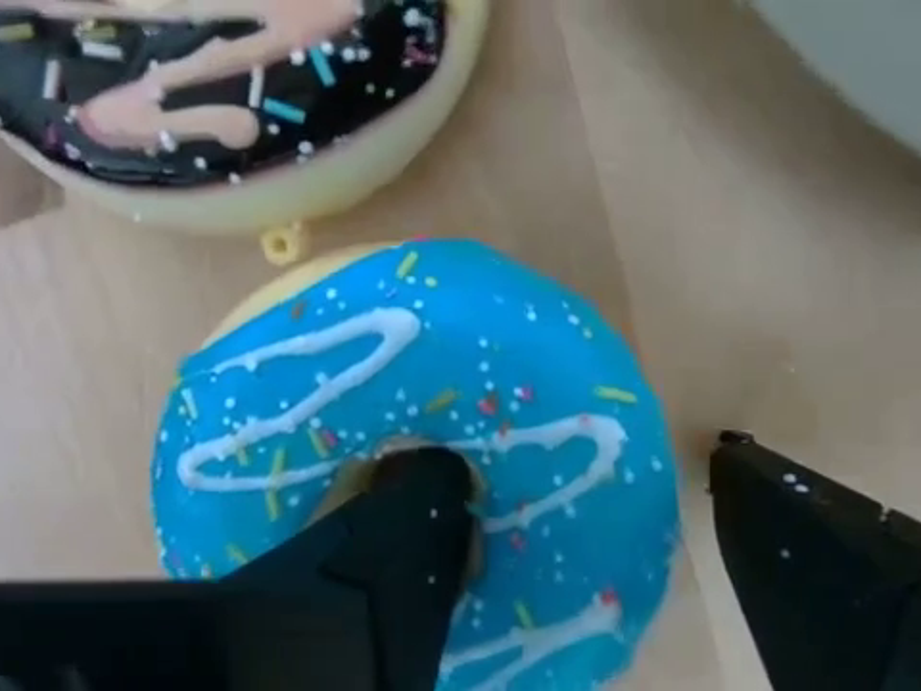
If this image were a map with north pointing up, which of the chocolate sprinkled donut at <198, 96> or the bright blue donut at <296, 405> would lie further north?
the chocolate sprinkled donut
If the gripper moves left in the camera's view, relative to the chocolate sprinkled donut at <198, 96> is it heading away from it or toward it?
toward it
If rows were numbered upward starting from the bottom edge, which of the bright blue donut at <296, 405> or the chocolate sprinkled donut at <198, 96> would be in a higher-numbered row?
the chocolate sprinkled donut
